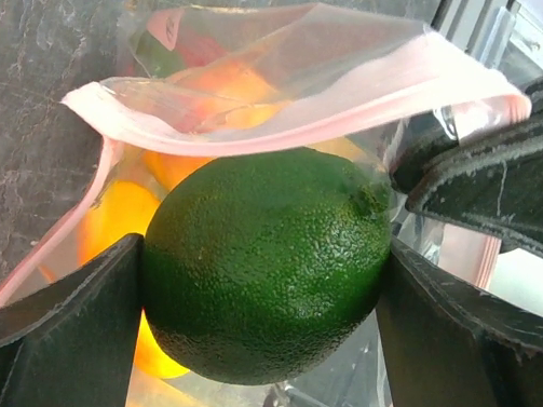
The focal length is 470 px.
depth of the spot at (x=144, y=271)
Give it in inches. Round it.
5 inches

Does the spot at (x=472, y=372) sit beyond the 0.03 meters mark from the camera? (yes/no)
yes

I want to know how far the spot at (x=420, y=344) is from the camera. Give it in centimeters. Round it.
10 centimeters

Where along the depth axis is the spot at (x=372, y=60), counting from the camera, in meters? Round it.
0.08 meters

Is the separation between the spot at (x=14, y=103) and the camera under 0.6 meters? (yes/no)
yes

